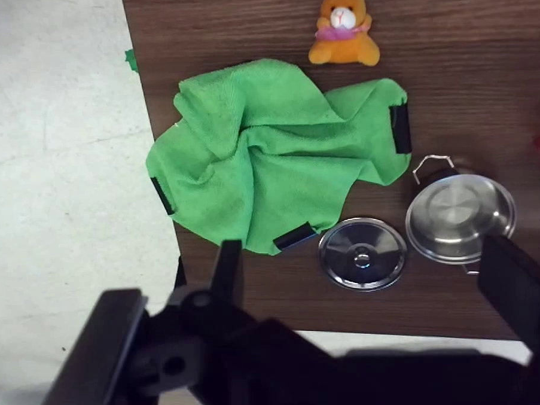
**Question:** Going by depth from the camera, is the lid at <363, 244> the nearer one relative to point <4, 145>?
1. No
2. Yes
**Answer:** 2.

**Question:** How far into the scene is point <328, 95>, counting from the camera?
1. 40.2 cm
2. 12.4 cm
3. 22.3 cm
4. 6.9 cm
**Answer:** 1.

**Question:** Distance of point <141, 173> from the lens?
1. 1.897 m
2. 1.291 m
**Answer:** 2.

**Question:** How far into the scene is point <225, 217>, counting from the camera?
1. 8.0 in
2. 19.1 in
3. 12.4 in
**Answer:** 2.

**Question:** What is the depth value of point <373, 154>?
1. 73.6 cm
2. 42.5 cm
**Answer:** 2.

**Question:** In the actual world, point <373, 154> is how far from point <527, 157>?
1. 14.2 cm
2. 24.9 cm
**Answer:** 1.

